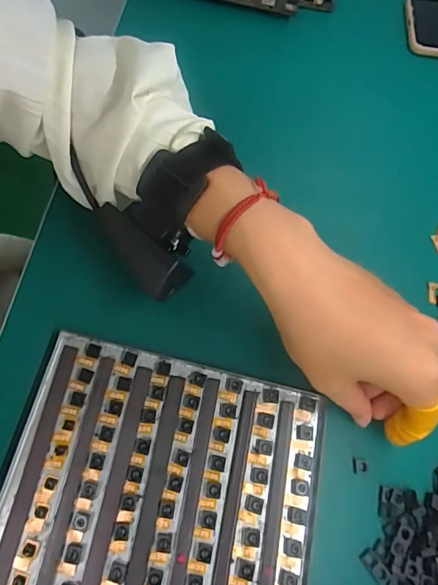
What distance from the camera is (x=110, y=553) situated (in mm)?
268

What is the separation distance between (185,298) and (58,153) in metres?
0.13

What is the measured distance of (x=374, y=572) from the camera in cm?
28.3

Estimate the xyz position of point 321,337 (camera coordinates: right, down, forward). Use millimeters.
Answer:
(51, 20, 233)

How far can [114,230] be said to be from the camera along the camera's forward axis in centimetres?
28.3

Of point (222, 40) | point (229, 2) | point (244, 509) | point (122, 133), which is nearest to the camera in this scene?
point (122, 133)

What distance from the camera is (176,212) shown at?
25.6 centimetres

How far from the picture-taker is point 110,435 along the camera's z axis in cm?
28.5

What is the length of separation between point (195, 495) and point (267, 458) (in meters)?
0.05

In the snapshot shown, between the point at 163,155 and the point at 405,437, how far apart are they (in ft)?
0.70

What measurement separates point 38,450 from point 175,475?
0.08 m

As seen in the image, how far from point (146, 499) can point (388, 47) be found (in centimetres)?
45.3

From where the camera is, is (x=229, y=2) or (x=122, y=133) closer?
(x=122, y=133)

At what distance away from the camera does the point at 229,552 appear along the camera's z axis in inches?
10.85

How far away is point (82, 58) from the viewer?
0.26 m

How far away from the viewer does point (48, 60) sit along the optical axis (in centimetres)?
23.3

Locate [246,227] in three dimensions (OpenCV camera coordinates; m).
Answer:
(0.013, -0.037, 0.234)

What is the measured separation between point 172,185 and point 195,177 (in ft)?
0.05

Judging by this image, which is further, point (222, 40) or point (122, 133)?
point (222, 40)

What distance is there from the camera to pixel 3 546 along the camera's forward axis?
0.859 ft

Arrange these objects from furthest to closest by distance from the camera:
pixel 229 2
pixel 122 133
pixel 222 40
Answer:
pixel 222 40, pixel 229 2, pixel 122 133

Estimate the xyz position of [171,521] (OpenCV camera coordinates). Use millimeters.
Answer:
(-29, 128, 276)

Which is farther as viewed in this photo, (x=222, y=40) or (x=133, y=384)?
(x=222, y=40)
